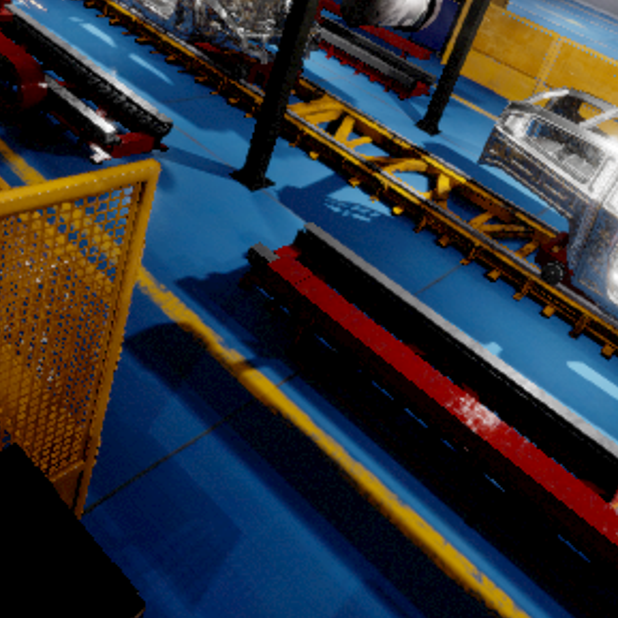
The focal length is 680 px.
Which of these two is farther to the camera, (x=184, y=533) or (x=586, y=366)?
(x=586, y=366)

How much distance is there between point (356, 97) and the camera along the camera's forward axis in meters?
10.3

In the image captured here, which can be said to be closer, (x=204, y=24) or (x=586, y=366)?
(x=586, y=366)

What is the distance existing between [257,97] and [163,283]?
3.89 m

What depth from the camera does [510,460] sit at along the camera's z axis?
14.5 feet

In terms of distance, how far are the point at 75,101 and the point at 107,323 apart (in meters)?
4.46

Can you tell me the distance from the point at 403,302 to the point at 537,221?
3.07 metres

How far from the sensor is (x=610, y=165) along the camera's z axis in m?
6.03

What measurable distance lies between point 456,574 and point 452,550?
5.8 inches

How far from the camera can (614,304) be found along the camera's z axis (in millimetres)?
6383

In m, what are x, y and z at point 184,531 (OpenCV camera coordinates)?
(-0.68, 1.18, 4.17)

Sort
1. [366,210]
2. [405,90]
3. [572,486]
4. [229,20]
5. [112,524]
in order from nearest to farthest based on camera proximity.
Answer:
[112,524]
[572,486]
[366,210]
[229,20]
[405,90]

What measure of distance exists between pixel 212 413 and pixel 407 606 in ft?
5.41

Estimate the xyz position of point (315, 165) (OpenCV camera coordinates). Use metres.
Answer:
(0.08, -1.76, 8.05)

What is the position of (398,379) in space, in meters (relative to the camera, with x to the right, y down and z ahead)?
(0.61, 0.43, 4.77)

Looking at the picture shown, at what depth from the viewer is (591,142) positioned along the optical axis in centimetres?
608

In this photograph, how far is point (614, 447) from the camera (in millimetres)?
5159

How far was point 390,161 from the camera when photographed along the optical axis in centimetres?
836

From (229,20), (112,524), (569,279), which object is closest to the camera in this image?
(112,524)

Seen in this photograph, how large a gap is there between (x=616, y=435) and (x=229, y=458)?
3.32 m

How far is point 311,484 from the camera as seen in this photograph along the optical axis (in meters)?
4.65

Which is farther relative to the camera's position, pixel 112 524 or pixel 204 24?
pixel 204 24

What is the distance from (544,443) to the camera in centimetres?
536
